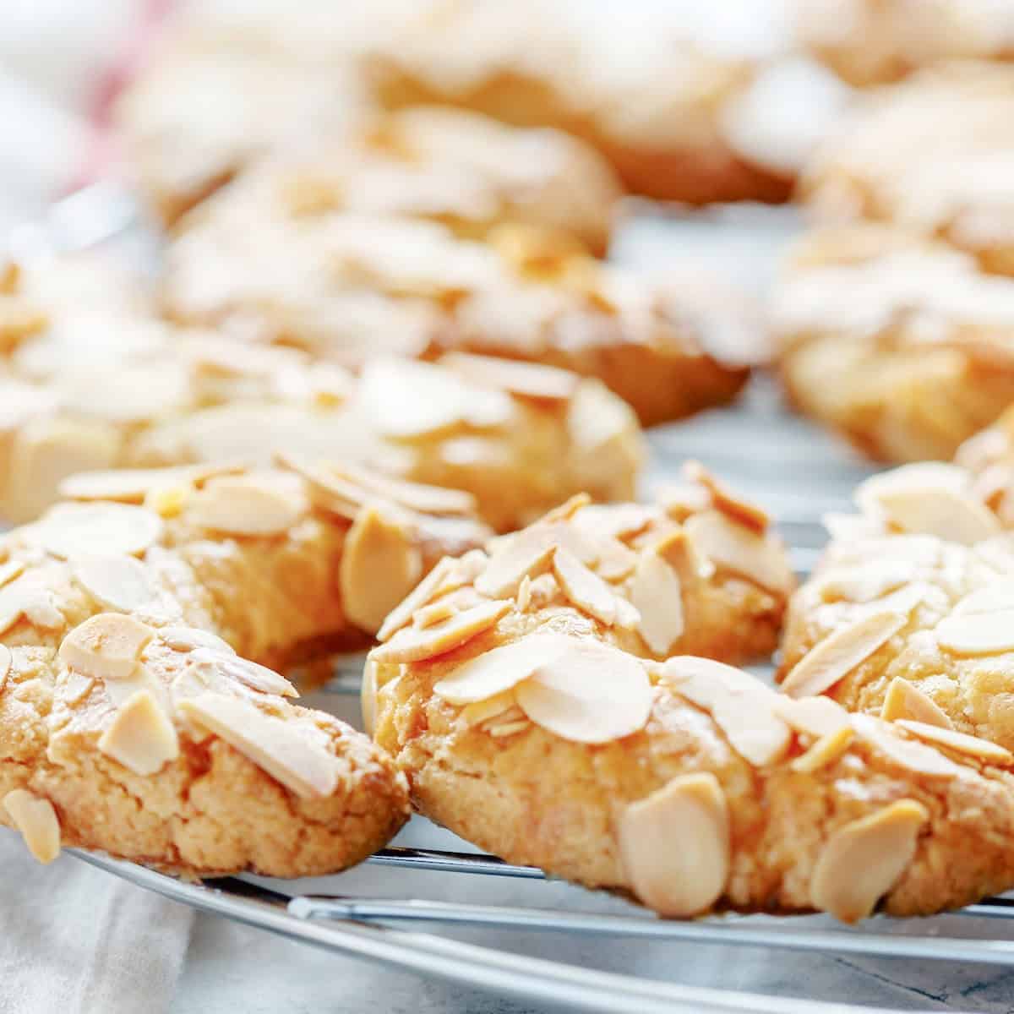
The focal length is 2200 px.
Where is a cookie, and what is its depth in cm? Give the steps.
Pixel: (458, 299)
Endpoints: (171, 254), (762, 348)
Apparent span = √((762 - 171)² + (348 - 254)²) = 598 px
Real span ≈ 7.7 cm
Depth = focal length × real span / apparent span = 2200 × 7.7 / 598 = 28.3 cm
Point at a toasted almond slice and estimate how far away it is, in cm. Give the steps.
Pixel: (269, 742)
Endpoints: (186, 700), (335, 781)
Apparent span = √((335 - 186)² + (781 - 700)²) = 170 px
Real span ≈ 1.4 cm
Depth = focal length × real span / apparent span = 2200 × 1.4 / 170 = 18.1 cm
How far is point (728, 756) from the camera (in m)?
0.18
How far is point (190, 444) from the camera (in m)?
0.24
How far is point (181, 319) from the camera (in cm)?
28.4
